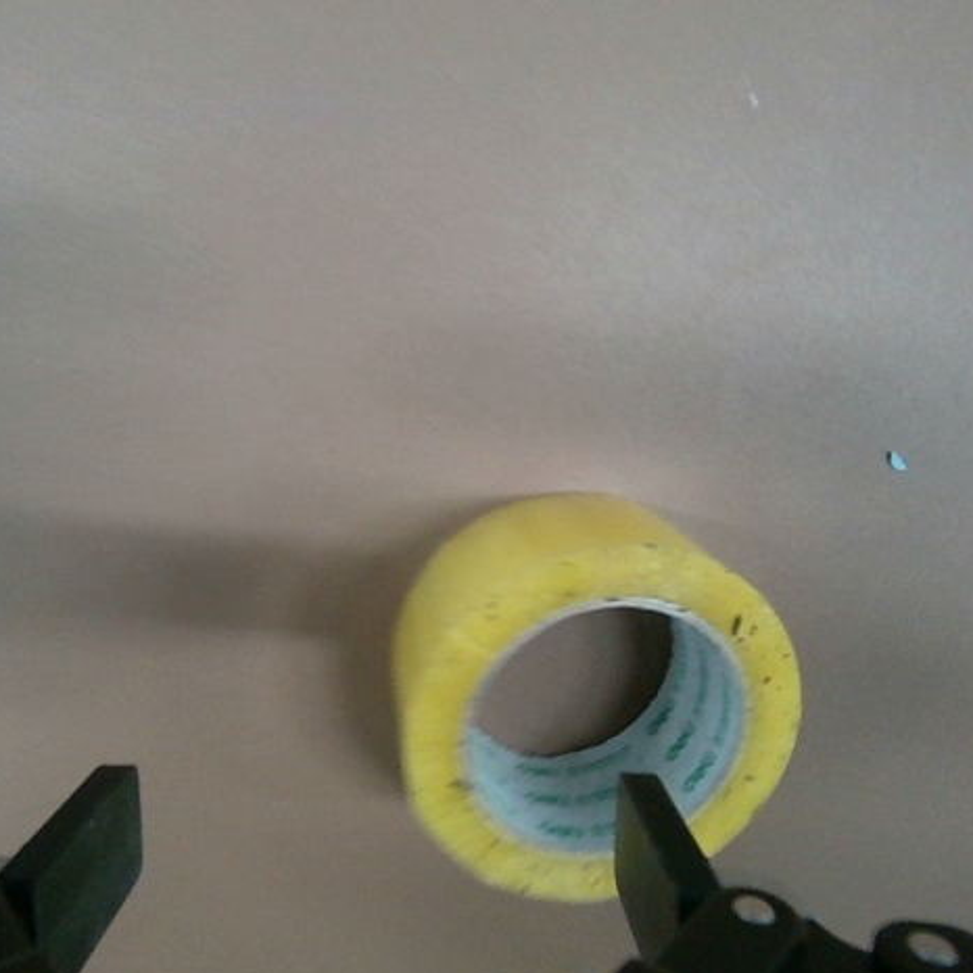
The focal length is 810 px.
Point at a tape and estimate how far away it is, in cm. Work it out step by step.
Location: (523, 819)
Endpoints: (417, 585), (742, 826)
Size in pixels = √((742 - 417)² + (826 - 585)²) = 405 px
Real size ≈ 11.4 cm
Distance from the camera = focal length · real size / size in pixels = 810 · 11.4 / 405 = 22.8 cm
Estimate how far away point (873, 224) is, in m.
0.23
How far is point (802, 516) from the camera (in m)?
0.25
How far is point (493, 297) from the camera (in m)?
0.22
